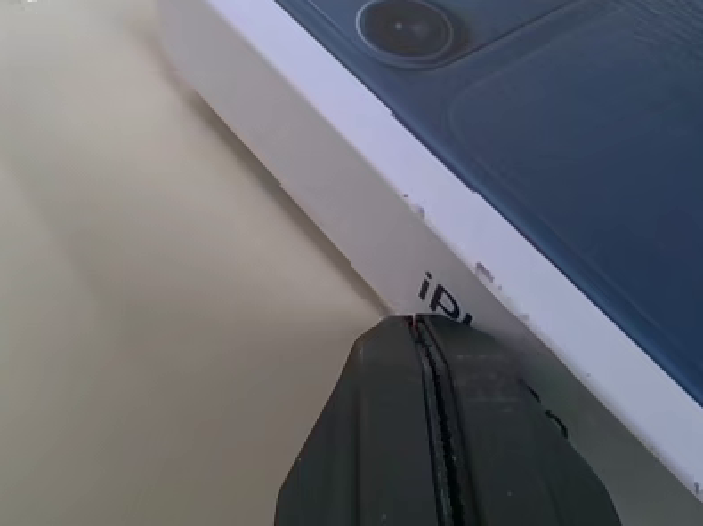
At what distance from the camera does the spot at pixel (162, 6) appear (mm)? 127
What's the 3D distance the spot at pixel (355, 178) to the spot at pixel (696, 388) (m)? 0.052
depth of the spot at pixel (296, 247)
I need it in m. 0.135
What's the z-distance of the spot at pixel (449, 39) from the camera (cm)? 11.2
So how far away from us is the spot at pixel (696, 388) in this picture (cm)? 8.2
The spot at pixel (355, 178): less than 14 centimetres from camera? Yes
